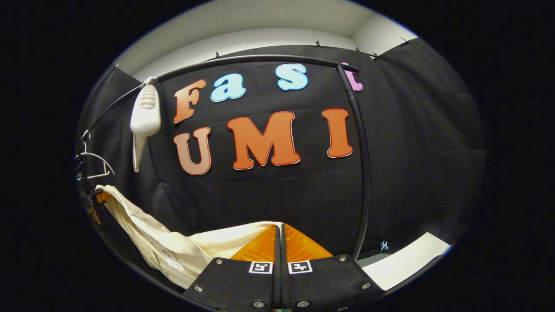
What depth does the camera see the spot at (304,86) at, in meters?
0.787
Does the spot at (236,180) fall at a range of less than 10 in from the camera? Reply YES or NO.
NO
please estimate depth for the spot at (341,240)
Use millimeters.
820
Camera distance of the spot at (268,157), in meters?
0.804
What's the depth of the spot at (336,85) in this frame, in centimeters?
78.0
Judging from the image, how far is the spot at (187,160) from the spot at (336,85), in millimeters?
1214
